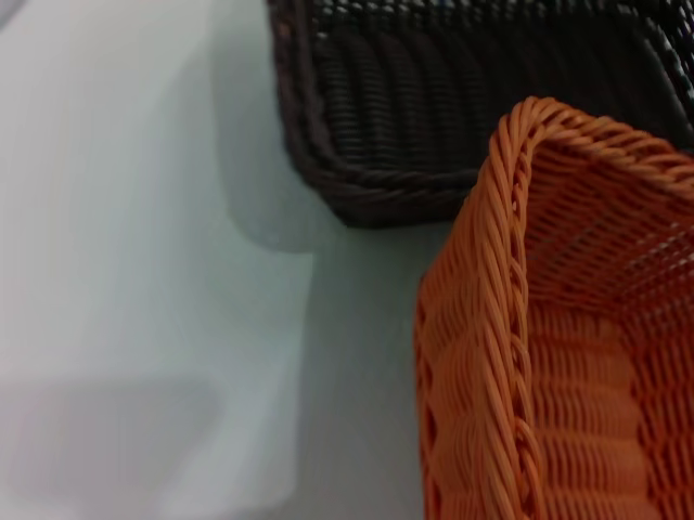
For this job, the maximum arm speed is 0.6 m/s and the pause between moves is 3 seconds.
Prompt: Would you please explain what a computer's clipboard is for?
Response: It temporarily holds copied or cut data so that it can be pasted elsewhere.

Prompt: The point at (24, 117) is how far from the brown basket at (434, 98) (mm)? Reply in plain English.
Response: The brown basket at (434, 98) and the point at (24, 117) sit about 247 mm from each other.

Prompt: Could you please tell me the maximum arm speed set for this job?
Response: 0.6 m/s

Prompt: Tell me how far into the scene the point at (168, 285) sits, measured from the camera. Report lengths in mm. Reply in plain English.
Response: From the lens, the point at (168, 285) is about 351 mm away.

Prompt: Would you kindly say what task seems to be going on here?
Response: Unclear; possibly handling baskets

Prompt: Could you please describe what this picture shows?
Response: Two woven containers, one orange and one dark, sit next to each other on a pale, smooth surface with soft shadows.

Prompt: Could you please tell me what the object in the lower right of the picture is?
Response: An orange woven basket

